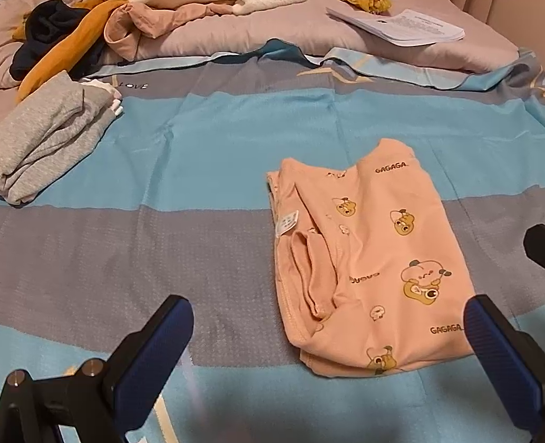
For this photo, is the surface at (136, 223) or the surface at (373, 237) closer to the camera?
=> the surface at (373, 237)
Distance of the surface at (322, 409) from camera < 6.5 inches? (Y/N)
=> N
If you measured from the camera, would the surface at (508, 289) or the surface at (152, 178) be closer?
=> the surface at (508, 289)
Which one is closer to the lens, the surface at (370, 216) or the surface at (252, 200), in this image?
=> the surface at (370, 216)
